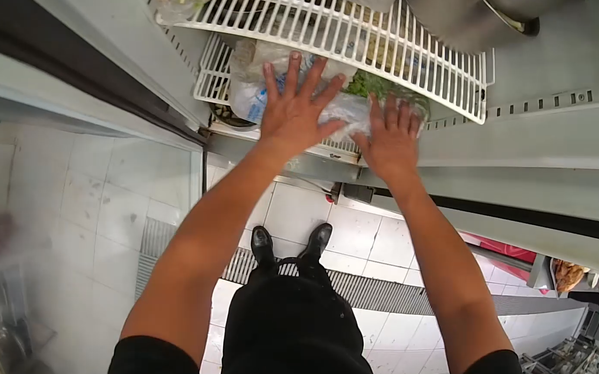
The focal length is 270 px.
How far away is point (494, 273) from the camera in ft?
5.625

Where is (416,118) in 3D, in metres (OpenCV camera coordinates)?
(0.224, -0.130, 0.461)

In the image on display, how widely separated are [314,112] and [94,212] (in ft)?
4.636

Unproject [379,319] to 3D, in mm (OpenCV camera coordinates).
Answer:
(514, 838, 1488)

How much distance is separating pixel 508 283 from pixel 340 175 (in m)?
2.177

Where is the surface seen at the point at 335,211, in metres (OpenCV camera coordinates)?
(0.191, 0.130, 1.381)

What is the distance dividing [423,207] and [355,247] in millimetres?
1088

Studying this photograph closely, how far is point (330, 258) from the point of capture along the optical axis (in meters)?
1.360

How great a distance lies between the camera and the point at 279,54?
0.365 meters

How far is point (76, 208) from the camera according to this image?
44.51 inches

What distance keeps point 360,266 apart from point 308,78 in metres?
1.250

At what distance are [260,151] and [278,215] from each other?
0.951 m

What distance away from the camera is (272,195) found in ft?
4.308

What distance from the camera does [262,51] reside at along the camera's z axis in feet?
1.159

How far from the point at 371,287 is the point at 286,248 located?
604 millimetres

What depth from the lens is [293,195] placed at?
1.325 meters

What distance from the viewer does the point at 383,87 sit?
444mm

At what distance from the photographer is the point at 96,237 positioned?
117.1 cm
